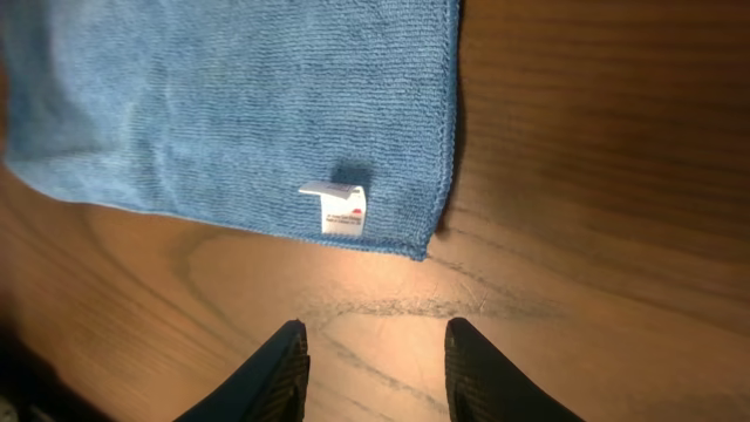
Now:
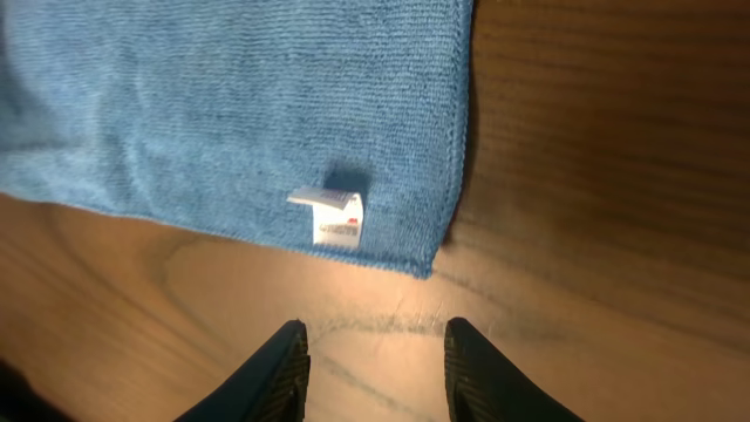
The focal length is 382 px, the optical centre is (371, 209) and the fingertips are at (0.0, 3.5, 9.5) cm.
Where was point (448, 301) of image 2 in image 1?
[443, 284]
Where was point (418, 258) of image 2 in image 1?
[414, 242]
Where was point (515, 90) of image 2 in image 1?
[497, 92]
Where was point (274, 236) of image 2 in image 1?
[287, 227]
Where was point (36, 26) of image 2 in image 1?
[81, 45]
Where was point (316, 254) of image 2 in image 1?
[325, 243]
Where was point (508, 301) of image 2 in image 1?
[497, 283]
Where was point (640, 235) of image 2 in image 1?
[614, 219]
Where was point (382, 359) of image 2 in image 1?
[385, 341]
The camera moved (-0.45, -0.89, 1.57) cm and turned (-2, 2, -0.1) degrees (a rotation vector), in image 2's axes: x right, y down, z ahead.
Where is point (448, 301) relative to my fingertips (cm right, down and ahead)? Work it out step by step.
Match in image 1: (443, 284)
Lens distortion: small
Without the rotation = (443, 284) rotated by (2, -2, 0.1) degrees = (429, 270)
Shift in y = 270 - 301 = -31 px
Pixels from centre = 270 - 209 = 61 px
Depth = (focal length × move down - pixels from centre × move ahead) / shift = (382 × (-0.89) - 61 × 1.57) / (-31) = (-339.98 - 95.77) / (-31) = -435.75 / (-31) = 14.1 cm
Right of the camera = (x - centre x) × depth / focal length = (448 - 371) × 14.1 / 382 = 2.8 cm
Down from the camera = (y - centre y) × depth / focal length = (301 - 209) × 14.1 / 382 = 3.4 cm
From the fingertips = (right, down, depth) - fingertips = (2.8, 3.4, 14.1) - (0.0, 3.5, 9.5) = (2.8, -0.1, 4.6) cm
Would the fingertips close on that exact spot? no
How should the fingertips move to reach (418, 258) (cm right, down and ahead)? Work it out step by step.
Match in image 1: (414, 242)
Lens distortion: small
Without the rotation = (414, 242) rotated by (2, -2, 0.1) degrees = (400, 229)
Shift in y = 229 - 258 = -29 px
Pixels from centre = 229 - 209 = 20 px
Depth = (focal length × move down - pixels from centre × move ahead) / shift = (382 × (-0.89) - 20 × 1.57) / (-29) = (-339.98 - 31.4) / (-29) = -371.38 / (-29) = 12.8 cm
Right of the camera = (x - centre x) × depth / focal length = (418 - 371) × 12.8 / 382 = 1.6 cm
Down from the camera = (y - centre y) × depth / focal length = (258 - 209) × 12.8 / 382 = 1.6 cm
From the fingertips = (right, down, depth) - fingertips = (1.6, 1.6, 12.8) - (0.0, 3.5, 9.5) = (1.6, -1.9, 3.3) cm
Would the fingertips close on that exact spot? no
